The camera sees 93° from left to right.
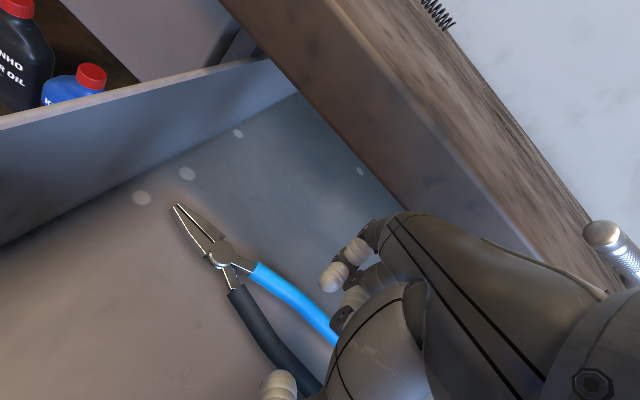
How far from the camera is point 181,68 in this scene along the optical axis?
0.220m

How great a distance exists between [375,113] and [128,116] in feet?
0.345

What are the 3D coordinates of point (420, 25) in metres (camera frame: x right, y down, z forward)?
(0.096, -0.167, 0.289)

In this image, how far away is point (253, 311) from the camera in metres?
0.185

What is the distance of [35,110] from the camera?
0.090 m

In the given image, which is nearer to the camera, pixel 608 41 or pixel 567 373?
pixel 567 373

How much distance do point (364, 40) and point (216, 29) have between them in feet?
0.405

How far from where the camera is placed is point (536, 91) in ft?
2.024

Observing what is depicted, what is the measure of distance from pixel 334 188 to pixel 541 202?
18.5cm

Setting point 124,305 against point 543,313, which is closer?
point 543,313

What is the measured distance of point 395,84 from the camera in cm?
12.3

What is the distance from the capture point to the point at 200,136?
0.229m

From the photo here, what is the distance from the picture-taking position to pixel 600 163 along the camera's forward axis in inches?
25.23

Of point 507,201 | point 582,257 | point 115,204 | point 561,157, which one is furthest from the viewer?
point 561,157

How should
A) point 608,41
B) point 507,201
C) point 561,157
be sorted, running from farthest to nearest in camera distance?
point 561,157, point 608,41, point 507,201

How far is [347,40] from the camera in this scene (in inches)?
4.75

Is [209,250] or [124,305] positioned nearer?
[124,305]

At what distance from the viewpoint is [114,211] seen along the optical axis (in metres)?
0.172

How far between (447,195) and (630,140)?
0.738m

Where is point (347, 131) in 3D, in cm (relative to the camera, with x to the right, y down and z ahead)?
(1.3, -3.2, 14.0)

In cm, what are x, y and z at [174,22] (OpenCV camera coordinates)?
(-9.8, -12.0, 20.4)

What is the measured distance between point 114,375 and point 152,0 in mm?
223

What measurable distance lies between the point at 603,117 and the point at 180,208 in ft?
2.583
